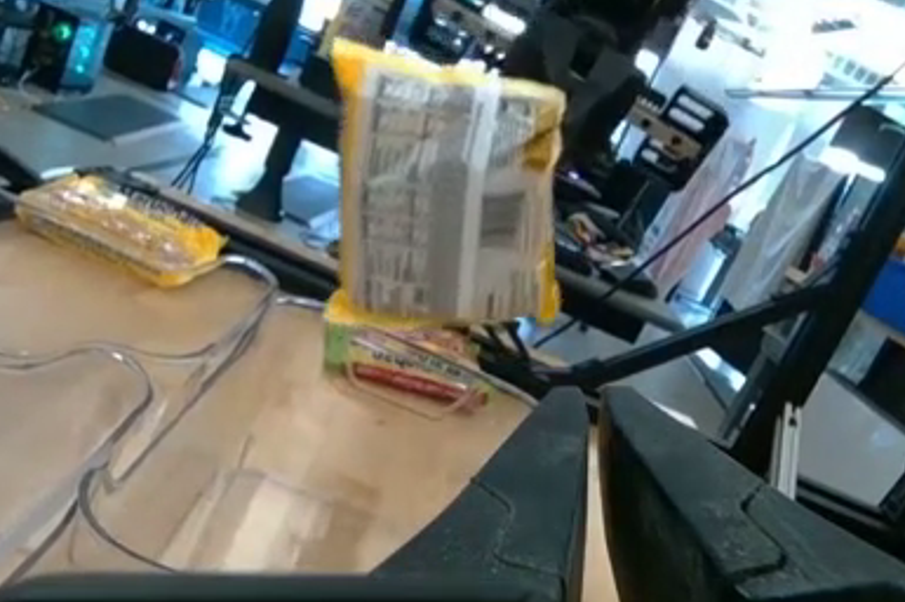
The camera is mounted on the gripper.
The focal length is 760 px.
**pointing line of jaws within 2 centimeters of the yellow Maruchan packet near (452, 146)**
no

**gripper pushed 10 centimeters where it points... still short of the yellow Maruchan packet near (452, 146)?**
yes

